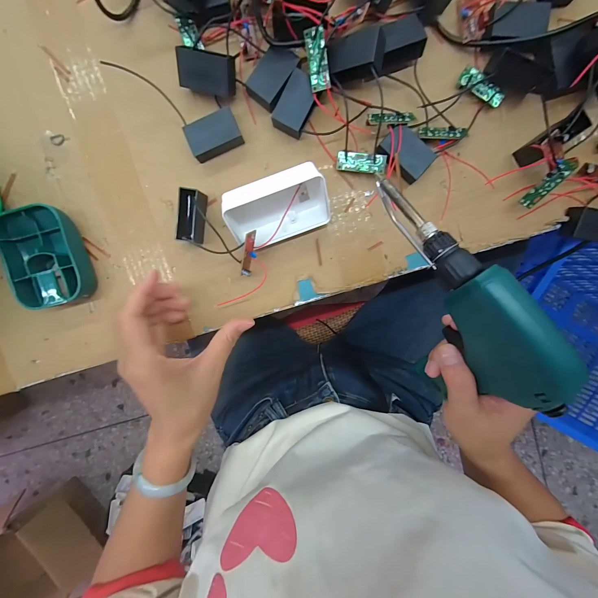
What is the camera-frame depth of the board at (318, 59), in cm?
24.7
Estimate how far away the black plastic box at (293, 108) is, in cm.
26.9
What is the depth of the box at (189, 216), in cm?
27.5
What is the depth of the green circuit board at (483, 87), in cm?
26.4
